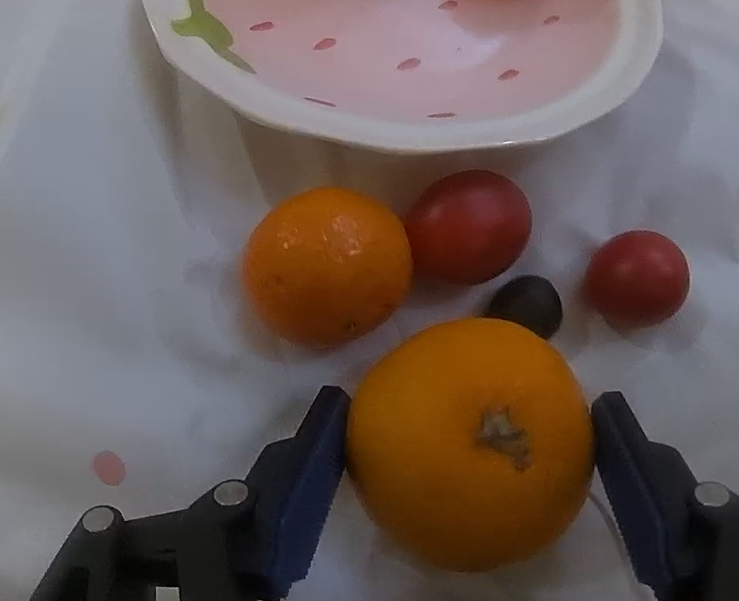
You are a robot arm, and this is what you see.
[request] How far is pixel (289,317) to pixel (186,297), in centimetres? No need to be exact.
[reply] The distance is about 4 centimetres.
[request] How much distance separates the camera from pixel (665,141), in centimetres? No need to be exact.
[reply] 15 centimetres.
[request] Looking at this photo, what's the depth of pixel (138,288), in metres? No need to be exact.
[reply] It's 0.13 metres away.
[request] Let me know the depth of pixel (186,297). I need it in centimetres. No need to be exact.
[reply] It's 13 centimetres away.
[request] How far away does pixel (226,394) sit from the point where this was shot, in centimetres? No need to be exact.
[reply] Maybe 13 centimetres.
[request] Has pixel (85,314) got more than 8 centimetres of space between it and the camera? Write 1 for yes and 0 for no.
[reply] 1
